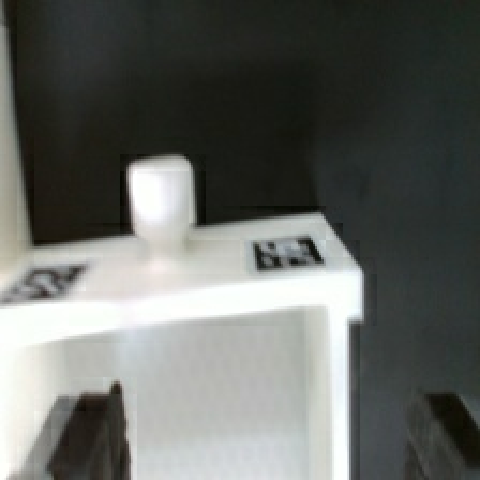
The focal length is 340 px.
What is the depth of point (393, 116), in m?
0.129
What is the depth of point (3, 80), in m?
0.118
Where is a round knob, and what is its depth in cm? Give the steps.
Location: (161, 198)
Opposite edges: (128, 206), (192, 202)
Size in the image = sqrt((192 - 128)**2 + (206 - 202)**2) = 64 px
Physical size ~ 1.9 cm
Distance from the camera = focal length * physical size / size in the image = 340 * 1.9 / 64 = 10.1 cm
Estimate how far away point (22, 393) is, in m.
0.126
